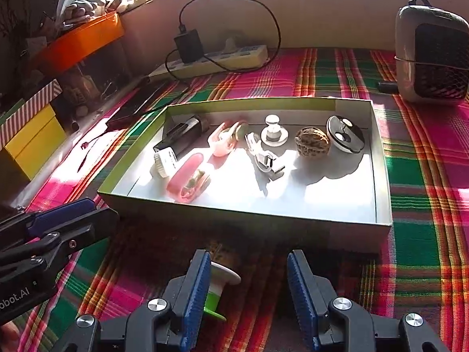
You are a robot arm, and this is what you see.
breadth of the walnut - 3.1 centimetres.
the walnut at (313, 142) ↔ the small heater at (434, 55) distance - 20.5 centimetres.
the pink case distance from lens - 20.7 centimetres.
